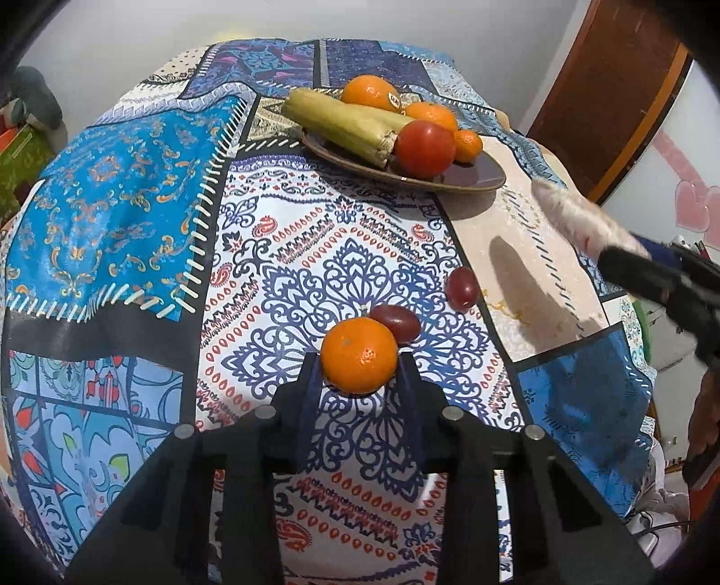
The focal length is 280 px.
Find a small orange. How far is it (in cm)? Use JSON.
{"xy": [358, 352], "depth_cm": 10.9}
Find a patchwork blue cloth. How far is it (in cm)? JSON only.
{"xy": [146, 161], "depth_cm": 15.8}
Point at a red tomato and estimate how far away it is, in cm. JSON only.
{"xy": [423, 145], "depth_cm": 17.5}
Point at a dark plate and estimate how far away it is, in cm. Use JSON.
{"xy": [483, 175], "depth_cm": 23.2}
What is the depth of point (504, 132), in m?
0.341
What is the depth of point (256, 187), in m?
0.178
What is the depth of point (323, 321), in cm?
14.3
